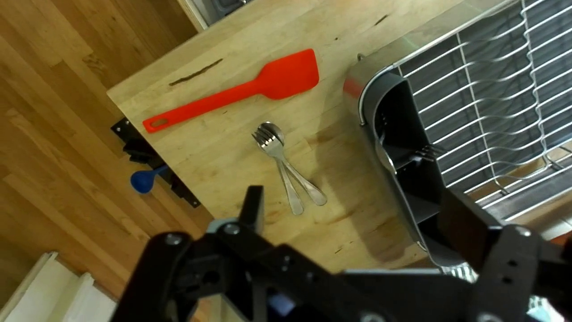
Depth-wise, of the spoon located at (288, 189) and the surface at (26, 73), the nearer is the spoon located at (288, 189).
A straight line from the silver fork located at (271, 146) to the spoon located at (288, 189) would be 9.0 cm long.
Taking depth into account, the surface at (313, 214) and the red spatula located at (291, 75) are 25.5 cm apart.
